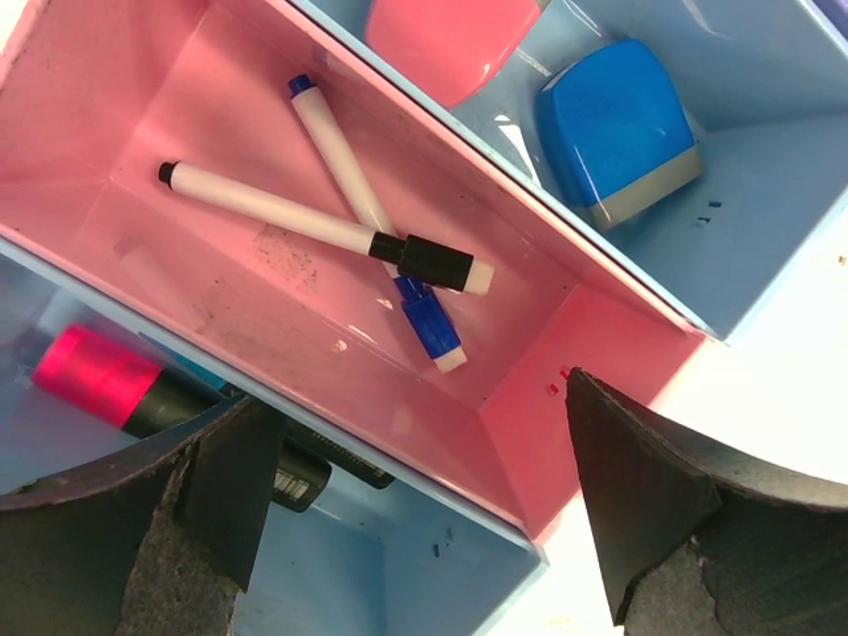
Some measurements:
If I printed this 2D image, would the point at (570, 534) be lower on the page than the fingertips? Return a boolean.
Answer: true
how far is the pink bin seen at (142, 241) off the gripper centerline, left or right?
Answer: left by 8.3 cm
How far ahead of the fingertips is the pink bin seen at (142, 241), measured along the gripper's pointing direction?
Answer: 3.4 cm
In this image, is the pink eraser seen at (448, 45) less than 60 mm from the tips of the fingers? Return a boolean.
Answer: false
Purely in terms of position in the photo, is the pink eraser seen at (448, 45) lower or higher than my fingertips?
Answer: higher
